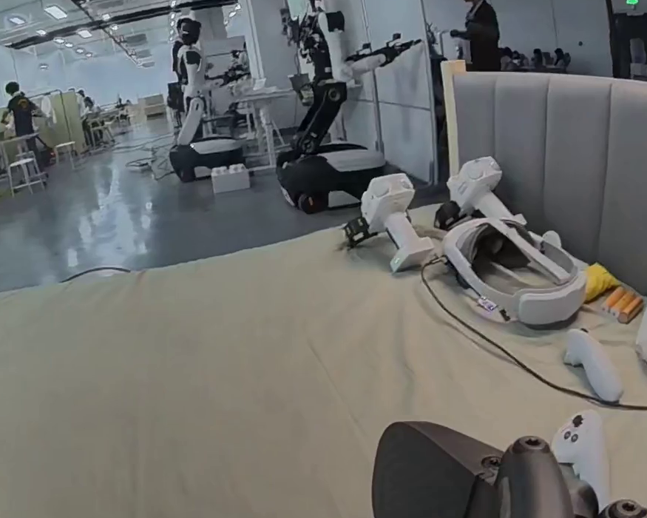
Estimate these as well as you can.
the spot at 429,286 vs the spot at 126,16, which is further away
The spot at 126,16.
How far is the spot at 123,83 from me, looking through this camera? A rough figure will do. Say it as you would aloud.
Five hundred seventy-one centimetres.
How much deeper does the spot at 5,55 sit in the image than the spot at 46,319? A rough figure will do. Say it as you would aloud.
Four hundred thirty centimetres.
